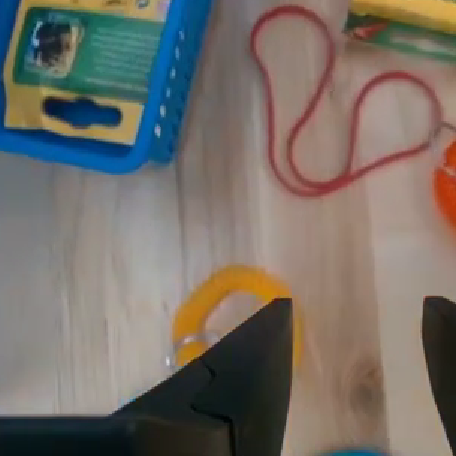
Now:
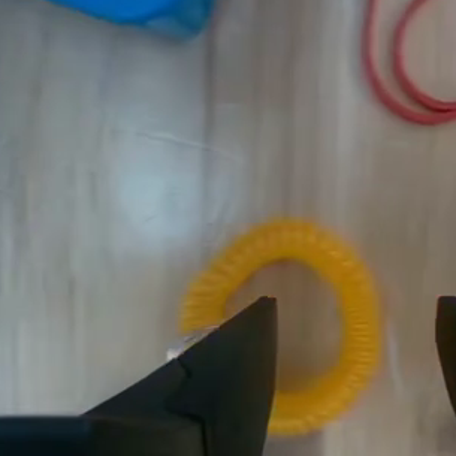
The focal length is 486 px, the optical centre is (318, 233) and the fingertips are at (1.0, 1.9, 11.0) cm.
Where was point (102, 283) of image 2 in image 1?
[122, 319]
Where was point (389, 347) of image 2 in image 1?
[310, 344]
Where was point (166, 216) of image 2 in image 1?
[160, 273]
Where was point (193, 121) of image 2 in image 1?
[172, 213]
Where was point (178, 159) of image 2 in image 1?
[165, 237]
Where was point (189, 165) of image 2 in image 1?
[171, 240]
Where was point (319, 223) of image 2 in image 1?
[254, 266]
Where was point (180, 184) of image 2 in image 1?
[167, 253]
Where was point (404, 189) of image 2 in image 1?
[306, 239]
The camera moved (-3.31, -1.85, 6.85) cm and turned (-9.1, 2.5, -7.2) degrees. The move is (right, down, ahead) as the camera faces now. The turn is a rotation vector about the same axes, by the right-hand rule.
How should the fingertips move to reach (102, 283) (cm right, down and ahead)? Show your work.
Same point in image 1: (122, 319)
Lens distortion: small
Without the rotation = (122, 319) rotated by (9.1, -2.5, 7.2) degrees = (95, 215)
Shift in y = 215 - 283 = -68 px
Pixels from centre = 215 - 233 = -18 px
Depth = (focal length * move down - pixels from centre * move ahead) / shift = (486 * (-1.85) - (-18) * 6.85) / (-68) = (-899.1 - (-123.3)) / (-68) = -775.8 / (-68) = 11.4 cm
Right of the camera = (x - centre x) * depth / focal length = (102 - 318) * 11.4 / 486 = -5.1 cm
Down from the camera = (y - centre y) * depth / focal length = (283 - 233) * 11.4 / 486 = 1.2 cm
Offset = (right, down, depth) - fingertips = (-5.1, 1.2, 11.4) - (1.0, 1.9, 11.0) = (-6.1, -0.7, 0.4) cm
Between the fingers? no
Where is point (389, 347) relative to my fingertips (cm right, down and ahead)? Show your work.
Same point in image 1: (310, 344)
Lens distortion: small
Without the rotation = (310, 344) rotated by (9.1, -2.5, 7.2) degrees = (280, 262)
Shift in x = 280 - 389 = -109 px
Pixels from centre = 280 - 318 = -38 px
Depth = (focal length * move right - pixels from centre * move ahead) / shift = (486 * (-3.31) - (-38) * 6.85) / (-109) = (-1608.66 - (-260.3)) / (-109) = -1348.36 / (-109) = 12.4 cm
Right of the camera = (x - centre x) * depth / focal length = (389 - 318) * 12.4 / 486 = 1.8 cm
Down from the camera = (y - centre y) * depth / focal length = (347 - 233) * 12.4 / 486 = 2.9 cm
Offset = (right, down, depth) - fingertips = (1.8, 2.9, 12.4) - (1.0, 1.9, 11.0) = (0.8, 1.0, 1.4) cm
Between the fingers? maybe
